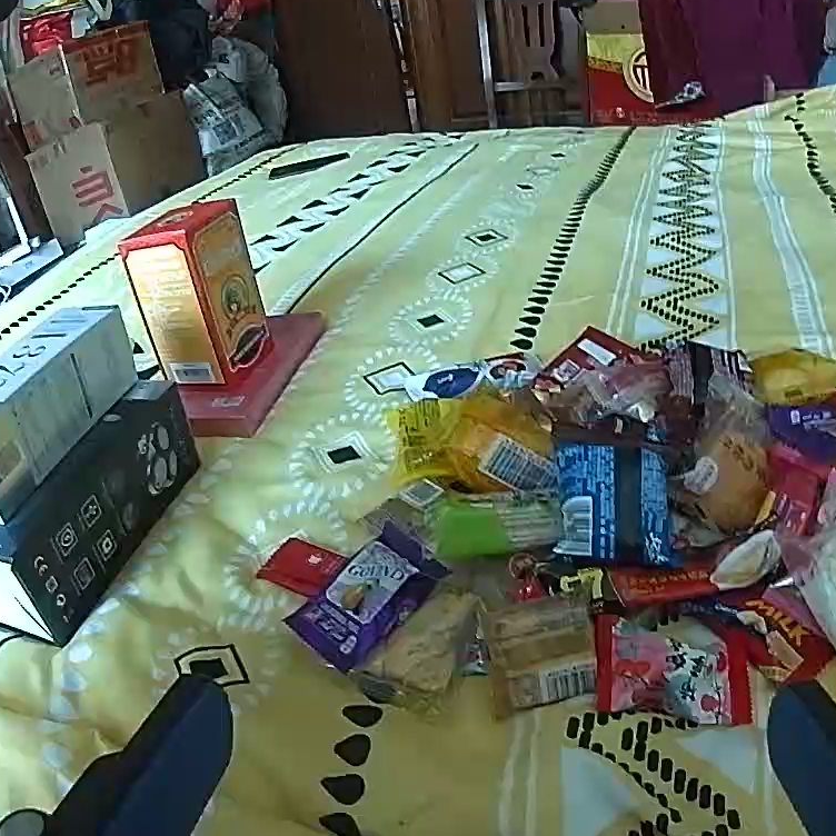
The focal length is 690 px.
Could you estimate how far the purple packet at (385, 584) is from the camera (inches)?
12.8 in
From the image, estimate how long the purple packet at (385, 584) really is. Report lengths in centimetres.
7.4 cm
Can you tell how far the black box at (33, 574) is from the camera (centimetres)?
30.5 cm
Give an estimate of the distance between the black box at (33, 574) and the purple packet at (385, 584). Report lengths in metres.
0.198 m
